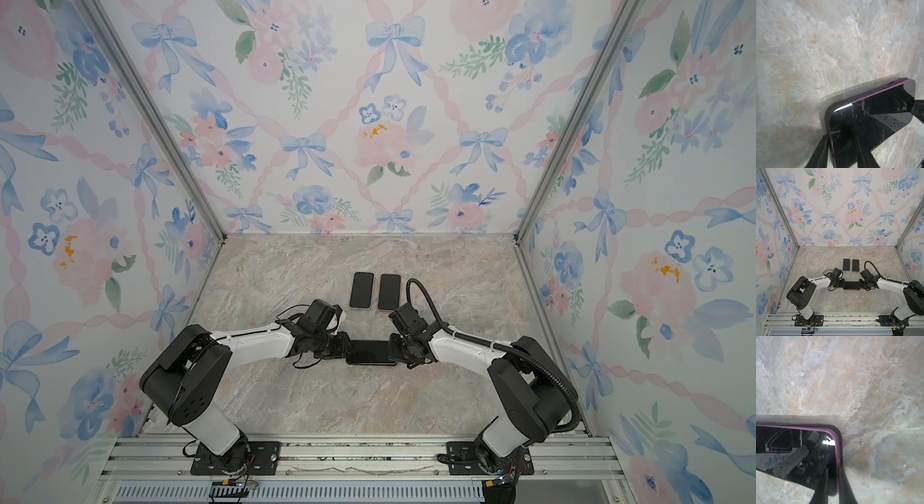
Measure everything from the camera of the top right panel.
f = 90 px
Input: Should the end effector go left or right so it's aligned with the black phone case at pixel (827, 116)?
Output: left
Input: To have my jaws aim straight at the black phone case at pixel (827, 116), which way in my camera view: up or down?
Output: up
